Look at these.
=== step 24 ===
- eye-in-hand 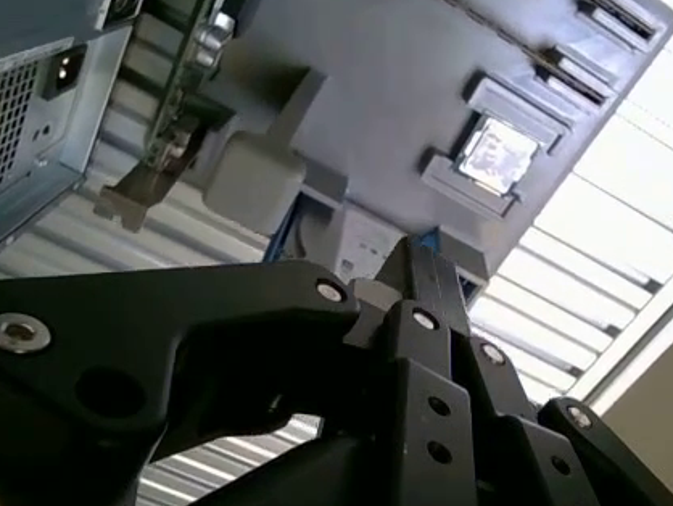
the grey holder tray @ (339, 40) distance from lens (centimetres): 33.3
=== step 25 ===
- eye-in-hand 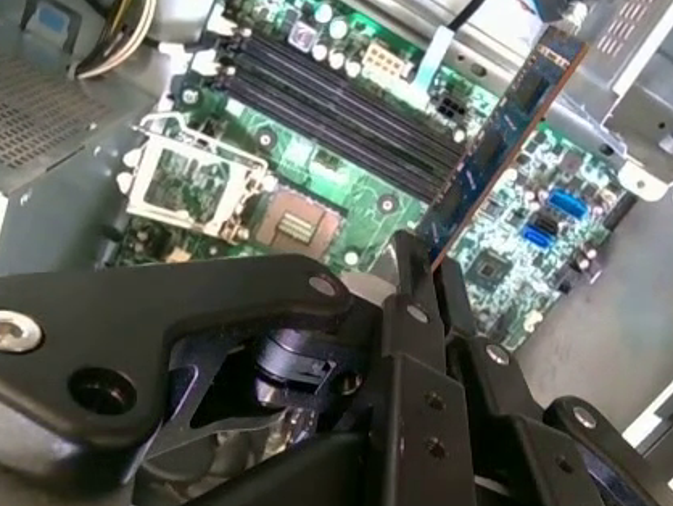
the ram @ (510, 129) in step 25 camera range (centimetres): 14.6
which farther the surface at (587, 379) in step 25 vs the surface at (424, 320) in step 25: surface at (587, 379) in step 25
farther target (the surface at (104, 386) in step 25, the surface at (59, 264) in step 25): surface at (59, 264) in step 25
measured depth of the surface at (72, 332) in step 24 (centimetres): 7.6
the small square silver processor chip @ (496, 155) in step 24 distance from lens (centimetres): 34.0
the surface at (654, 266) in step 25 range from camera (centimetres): 30.5
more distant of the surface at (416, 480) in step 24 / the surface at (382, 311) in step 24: surface at (382, 311) in step 24
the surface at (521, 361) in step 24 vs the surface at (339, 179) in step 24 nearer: surface at (339, 179) in step 24
